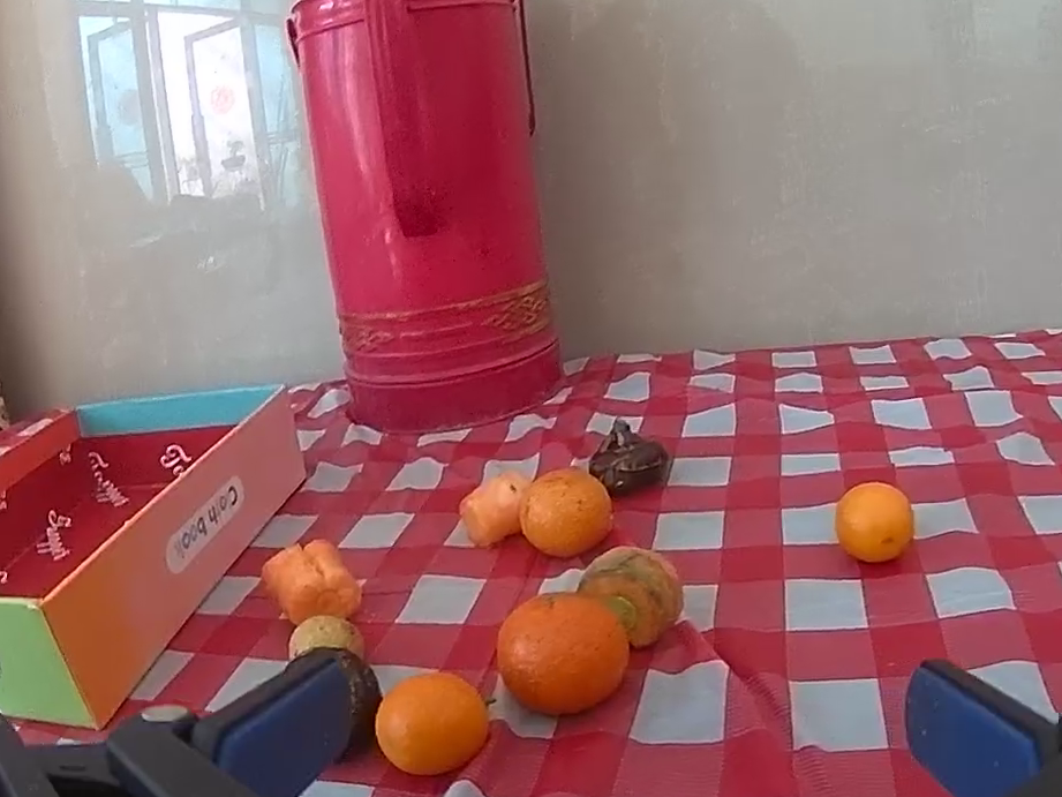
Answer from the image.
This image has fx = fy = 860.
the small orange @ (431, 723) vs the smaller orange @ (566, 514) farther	The smaller orange.
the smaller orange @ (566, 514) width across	1.5 in.
